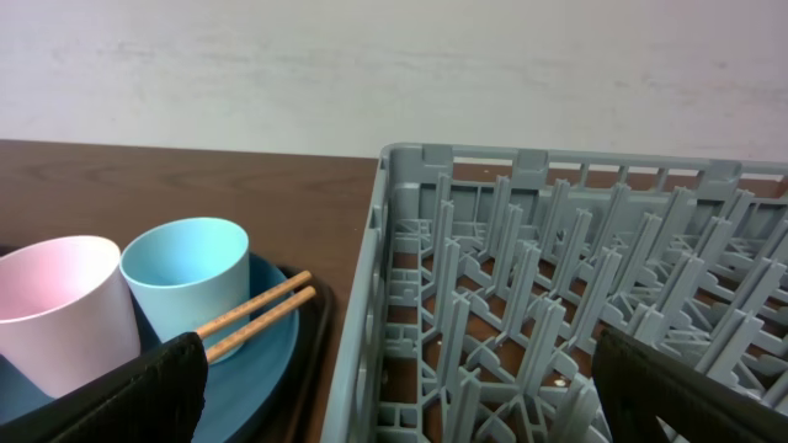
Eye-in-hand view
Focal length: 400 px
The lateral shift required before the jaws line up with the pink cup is 180 millimetres left.
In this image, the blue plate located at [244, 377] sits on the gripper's left.
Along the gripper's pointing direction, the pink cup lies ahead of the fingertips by 101 millimetres.
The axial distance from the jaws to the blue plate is 132 millimetres.
